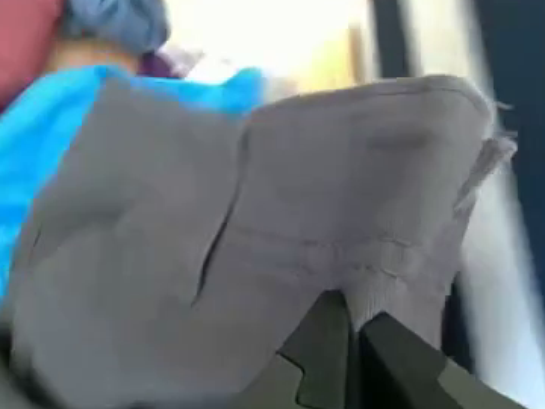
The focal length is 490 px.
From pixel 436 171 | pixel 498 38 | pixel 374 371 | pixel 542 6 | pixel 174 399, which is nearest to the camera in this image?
pixel 374 371

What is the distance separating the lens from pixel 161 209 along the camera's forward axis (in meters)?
0.156

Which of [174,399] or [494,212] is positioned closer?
[174,399]

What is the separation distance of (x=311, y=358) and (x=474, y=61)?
23.2 centimetres

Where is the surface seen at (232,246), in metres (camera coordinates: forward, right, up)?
(0.140, -0.011, -0.012)

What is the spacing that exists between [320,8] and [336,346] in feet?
1.351

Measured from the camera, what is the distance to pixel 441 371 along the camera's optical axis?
0.068 m

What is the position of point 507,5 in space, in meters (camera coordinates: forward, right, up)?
(0.228, 0.111, 0.094)

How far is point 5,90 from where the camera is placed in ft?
1.048

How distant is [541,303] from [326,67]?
0.885 feet

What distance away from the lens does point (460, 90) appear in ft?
0.362

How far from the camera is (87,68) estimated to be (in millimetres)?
316

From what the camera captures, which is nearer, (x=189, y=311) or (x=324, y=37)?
(x=189, y=311)

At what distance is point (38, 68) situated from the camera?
1.117ft

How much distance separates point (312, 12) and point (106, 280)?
345 millimetres

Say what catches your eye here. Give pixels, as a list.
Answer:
- dark grey garment [336, 284]

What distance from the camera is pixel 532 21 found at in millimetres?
213

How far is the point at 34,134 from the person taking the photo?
12.16 inches
